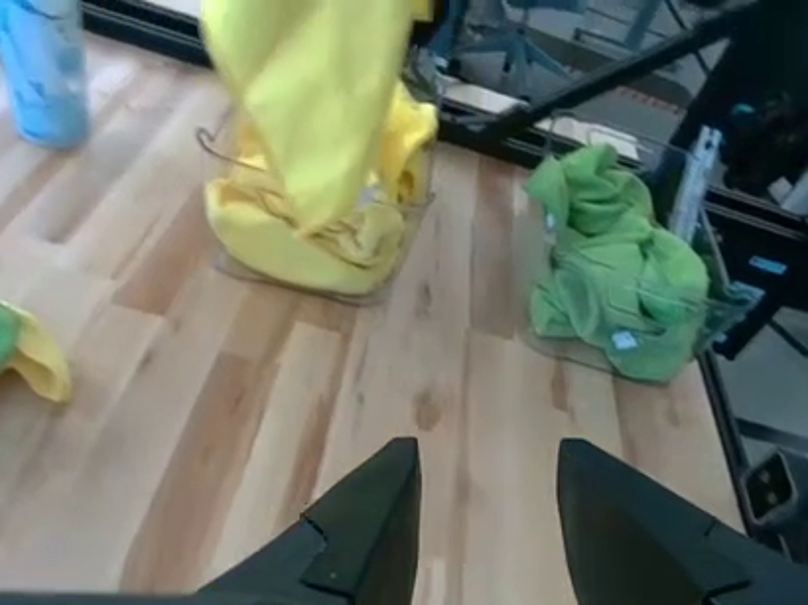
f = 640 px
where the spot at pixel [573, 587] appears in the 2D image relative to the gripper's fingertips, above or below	below
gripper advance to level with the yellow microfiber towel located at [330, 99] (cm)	31.1
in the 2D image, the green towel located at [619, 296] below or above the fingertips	above
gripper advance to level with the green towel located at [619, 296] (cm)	40.5
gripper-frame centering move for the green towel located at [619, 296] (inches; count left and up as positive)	-5.3, -2.8
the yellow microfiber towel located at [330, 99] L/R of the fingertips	left
